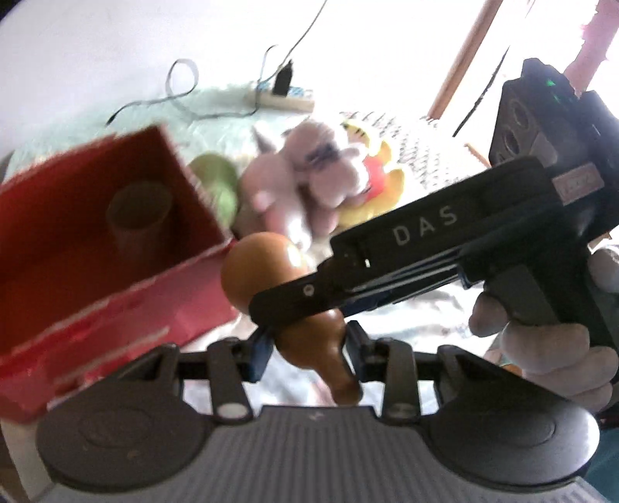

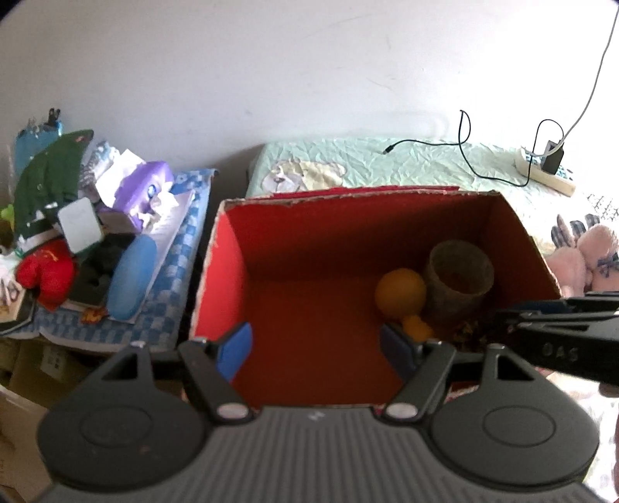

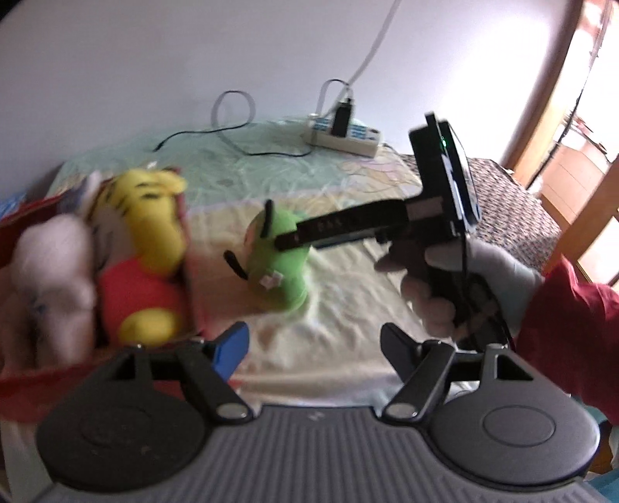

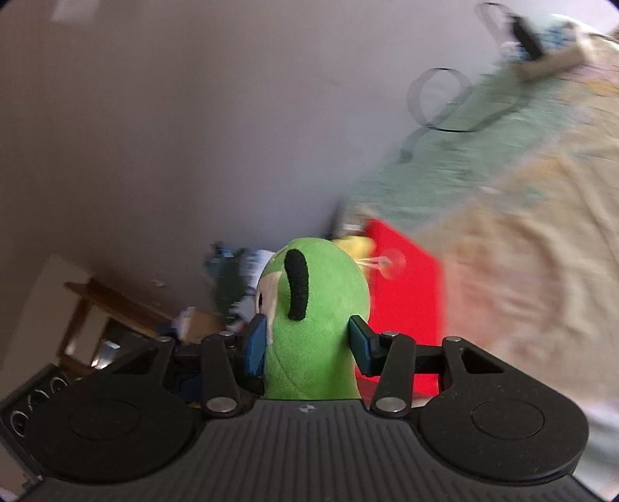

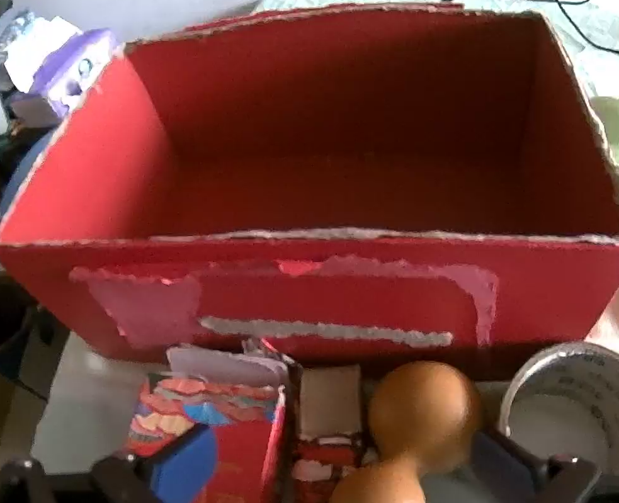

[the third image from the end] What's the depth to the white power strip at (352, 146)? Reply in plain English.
The camera sees the white power strip at (352, 146) at a depth of 57.2 cm.
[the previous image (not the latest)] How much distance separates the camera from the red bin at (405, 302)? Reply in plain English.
The z-distance from the camera to the red bin at (405, 302) is 30.4 cm.
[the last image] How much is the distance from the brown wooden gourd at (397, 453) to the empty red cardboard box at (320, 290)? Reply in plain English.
The empty red cardboard box at (320, 290) lies at a distance from the brown wooden gourd at (397, 453) of about 8.5 cm.
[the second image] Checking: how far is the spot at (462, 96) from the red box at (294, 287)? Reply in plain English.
As the crow flies, the spot at (462, 96) to the red box at (294, 287) is 56.3 cm.
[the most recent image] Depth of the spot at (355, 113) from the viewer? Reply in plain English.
Looking through the camera, the spot at (355, 113) is about 33.7 cm away.
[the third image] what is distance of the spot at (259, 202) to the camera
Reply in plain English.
From where the picture was taken, the spot at (259, 202) is about 43.7 cm away.
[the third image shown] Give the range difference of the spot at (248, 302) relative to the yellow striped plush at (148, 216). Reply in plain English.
How much farther the spot at (248, 302) is than the yellow striped plush at (148, 216) from the camera: 13.9 cm.
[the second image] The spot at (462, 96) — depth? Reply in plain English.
The camera is separated from the spot at (462, 96) by 51.8 cm.
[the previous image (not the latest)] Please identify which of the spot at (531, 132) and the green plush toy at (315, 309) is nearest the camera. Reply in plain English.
Comparing the spot at (531, 132) and the green plush toy at (315, 309), the smaller distance from the camera belongs to the green plush toy at (315, 309).
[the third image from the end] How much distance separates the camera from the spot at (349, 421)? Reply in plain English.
Along the camera's viewing axis, the spot at (349, 421) is 5.7 cm out.
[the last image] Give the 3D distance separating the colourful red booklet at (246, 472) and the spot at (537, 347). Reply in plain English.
Measured point to point, the colourful red booklet at (246, 472) and the spot at (537, 347) are 15.5 cm apart.
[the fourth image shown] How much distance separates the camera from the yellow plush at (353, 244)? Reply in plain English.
The estimated depth of the yellow plush at (353, 244) from the camera is 30.7 cm.
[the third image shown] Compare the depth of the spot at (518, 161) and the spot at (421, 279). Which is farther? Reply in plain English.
From the camera's viewpoint, the farther of the spot at (518, 161) and the spot at (421, 279) is the spot at (518, 161).
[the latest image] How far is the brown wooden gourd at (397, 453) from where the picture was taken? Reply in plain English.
The brown wooden gourd at (397, 453) sits 19.9 cm from the camera.
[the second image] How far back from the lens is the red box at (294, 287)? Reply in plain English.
From where the picture was taken, the red box at (294, 287) is about 34.9 cm away.
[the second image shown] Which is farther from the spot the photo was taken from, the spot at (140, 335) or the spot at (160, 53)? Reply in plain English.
From the camera's viewpoint, the farther of the spot at (140, 335) and the spot at (160, 53) is the spot at (160, 53).
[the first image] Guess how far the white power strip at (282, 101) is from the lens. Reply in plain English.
Seen from the camera, the white power strip at (282, 101) lies at a depth of 58.0 cm.
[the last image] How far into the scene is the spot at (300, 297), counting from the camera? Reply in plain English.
The distance between the lens and the spot at (300, 297) is 19.8 cm.
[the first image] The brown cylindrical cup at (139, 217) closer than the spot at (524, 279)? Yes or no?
No
